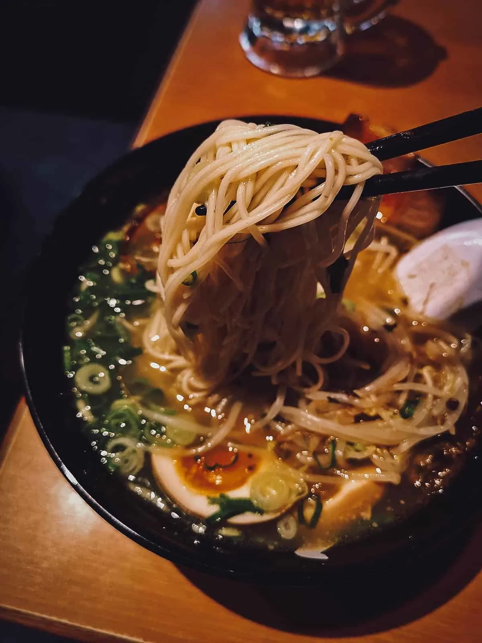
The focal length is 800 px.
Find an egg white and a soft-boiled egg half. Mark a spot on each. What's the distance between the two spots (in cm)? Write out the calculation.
Egg white: at (201, 498), depth: about 27.0 cm
Soft-boiled egg half: at (229, 482), depth: about 27.6 cm
Offset in the image plane: about 1.0 cm
Depth offset = 27.6 - 27.0 = 0.6 cm
Total distance = sqrt(offset in the image plane^2 + depth offset^2) = sqrt(1.0^2 + 0.6^2) = 1.2 cm
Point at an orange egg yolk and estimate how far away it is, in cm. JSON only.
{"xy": [217, 470], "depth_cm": 27.9}
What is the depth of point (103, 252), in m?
0.322
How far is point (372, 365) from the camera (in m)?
0.304
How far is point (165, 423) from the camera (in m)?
0.289
